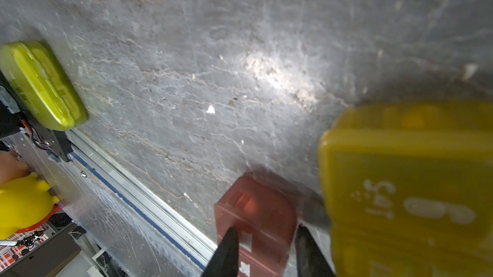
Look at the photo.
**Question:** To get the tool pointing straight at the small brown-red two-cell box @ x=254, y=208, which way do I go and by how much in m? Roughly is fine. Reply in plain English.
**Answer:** It needs 0.01 metres to the left and 0.01 metres up.

